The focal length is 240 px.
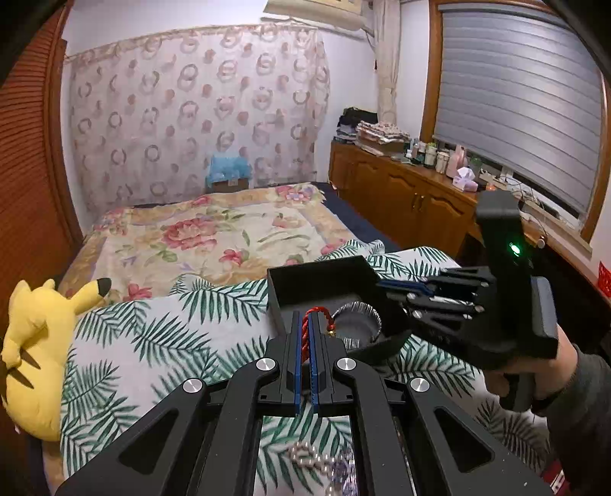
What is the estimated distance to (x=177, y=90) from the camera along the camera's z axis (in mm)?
1269

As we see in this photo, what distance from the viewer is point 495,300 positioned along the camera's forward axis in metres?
0.134

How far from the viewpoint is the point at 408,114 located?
1.612 metres

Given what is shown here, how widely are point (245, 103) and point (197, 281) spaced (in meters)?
1.634

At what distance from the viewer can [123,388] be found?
17.3cm

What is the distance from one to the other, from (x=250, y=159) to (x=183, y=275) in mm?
1485

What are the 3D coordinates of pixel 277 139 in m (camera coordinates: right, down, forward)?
(-0.245, -1.053, 1.848)

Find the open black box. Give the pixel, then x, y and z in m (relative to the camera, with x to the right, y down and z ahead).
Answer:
[316,282], at (0.015, 0.029, 0.299)

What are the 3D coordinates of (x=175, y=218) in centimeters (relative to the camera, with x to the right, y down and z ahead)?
(-66.9, -21.4, 106.9)

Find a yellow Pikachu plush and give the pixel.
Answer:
(34, 343)

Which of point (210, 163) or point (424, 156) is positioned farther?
point (210, 163)

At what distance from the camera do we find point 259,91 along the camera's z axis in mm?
1550

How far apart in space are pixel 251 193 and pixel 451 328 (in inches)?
52.87

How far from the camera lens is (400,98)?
160.8cm

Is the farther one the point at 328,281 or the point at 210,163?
the point at 210,163

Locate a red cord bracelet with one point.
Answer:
(305,336)

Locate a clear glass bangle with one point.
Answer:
(359, 320)

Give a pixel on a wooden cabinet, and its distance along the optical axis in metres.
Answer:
(401,194), 1.457 metres

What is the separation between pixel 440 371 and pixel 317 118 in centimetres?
215.5

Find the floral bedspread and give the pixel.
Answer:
(214,237)

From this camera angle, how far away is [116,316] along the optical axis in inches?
9.74

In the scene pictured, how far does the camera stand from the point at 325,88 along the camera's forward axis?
1.697m
